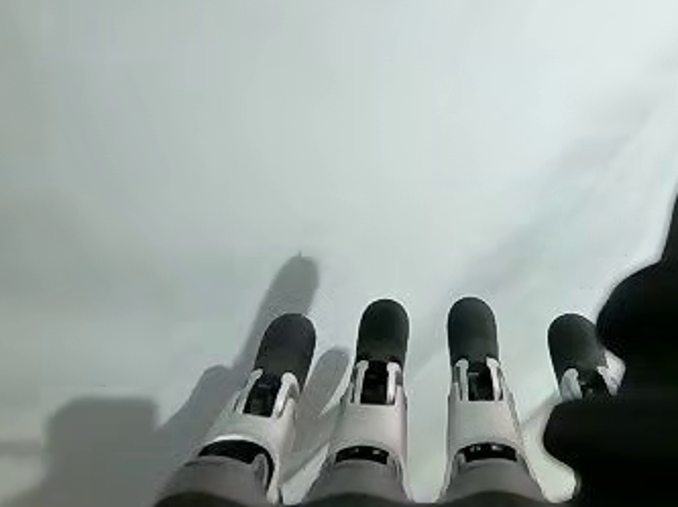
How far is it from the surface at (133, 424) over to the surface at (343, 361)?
2.9 inches

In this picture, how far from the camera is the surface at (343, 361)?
9.6 inches

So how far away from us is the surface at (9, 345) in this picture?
9.4 inches

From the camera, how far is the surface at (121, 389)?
9.5 inches

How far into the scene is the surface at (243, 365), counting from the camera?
9.8 inches

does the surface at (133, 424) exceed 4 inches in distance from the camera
Yes

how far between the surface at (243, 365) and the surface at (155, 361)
1.2 inches

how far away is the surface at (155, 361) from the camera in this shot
9.7 inches

